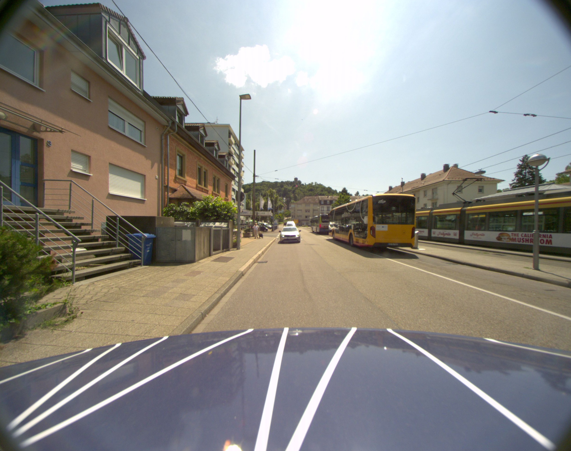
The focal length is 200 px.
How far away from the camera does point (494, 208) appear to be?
1290 cm

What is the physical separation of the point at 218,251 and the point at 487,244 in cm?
1710

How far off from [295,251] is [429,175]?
174ft

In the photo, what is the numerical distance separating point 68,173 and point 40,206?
1426mm

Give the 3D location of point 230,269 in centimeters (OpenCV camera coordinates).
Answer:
(-197, 146, 699)

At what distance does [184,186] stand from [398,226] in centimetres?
1404

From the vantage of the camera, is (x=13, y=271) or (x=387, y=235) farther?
(x=387, y=235)

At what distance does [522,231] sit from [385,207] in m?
8.50

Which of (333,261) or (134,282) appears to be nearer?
(134,282)

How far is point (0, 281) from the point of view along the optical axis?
217 cm

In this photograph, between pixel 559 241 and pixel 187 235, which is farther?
pixel 559 241

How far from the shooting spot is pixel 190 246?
7.00 metres

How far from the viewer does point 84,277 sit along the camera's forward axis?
463 centimetres

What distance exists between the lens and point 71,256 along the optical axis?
4132 millimetres

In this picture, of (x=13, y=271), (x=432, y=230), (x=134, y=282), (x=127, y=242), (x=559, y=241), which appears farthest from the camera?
(x=432, y=230)

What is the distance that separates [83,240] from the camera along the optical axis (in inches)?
228

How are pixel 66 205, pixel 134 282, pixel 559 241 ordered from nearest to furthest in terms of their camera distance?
pixel 134 282 → pixel 66 205 → pixel 559 241

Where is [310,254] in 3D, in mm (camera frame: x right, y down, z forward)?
(1354, 1525, 11553)

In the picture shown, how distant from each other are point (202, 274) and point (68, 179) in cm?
583

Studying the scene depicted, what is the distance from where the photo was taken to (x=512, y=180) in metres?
79.9

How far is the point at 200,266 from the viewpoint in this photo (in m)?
7.14

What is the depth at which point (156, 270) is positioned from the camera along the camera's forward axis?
6.57 metres

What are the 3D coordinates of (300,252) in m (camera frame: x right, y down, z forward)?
(0.84, 1.51, 12.41)
